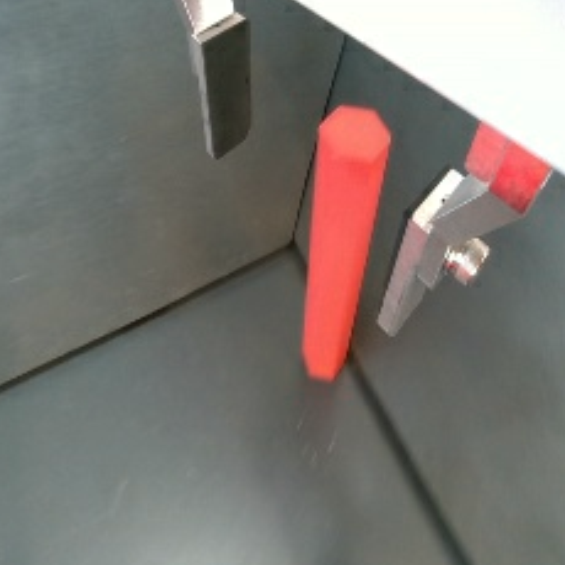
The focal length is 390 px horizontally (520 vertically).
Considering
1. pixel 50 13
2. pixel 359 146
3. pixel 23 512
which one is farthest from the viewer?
pixel 50 13

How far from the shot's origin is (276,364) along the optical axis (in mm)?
289

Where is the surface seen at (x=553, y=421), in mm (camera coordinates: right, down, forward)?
(144, 55, 204)

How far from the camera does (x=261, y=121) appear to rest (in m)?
0.317

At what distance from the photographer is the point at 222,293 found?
1.049 ft

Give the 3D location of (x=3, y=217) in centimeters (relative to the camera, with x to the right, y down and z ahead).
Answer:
(-19.3, -3.4, 26.1)

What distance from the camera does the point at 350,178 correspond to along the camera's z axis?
17.3cm

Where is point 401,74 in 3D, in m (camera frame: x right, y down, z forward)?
(0.090, -0.118, 0.293)

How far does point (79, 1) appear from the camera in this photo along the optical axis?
0.265 metres

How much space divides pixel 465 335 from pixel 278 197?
16.7cm

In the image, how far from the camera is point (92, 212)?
0.280 meters

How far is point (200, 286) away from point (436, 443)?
193 millimetres

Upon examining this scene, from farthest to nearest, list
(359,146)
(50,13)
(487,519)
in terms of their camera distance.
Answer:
(50,13) → (487,519) → (359,146)

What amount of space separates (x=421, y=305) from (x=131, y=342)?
0.215 metres

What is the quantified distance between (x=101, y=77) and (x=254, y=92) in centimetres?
11.3

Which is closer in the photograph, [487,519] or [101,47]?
[487,519]

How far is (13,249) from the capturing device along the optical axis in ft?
0.870

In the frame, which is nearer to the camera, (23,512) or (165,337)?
(23,512)

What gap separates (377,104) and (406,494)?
8.46 inches

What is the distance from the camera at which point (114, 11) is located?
10.74 inches

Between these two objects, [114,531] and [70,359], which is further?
[70,359]

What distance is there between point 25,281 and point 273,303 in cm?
18.2

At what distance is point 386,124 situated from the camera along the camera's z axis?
294 millimetres
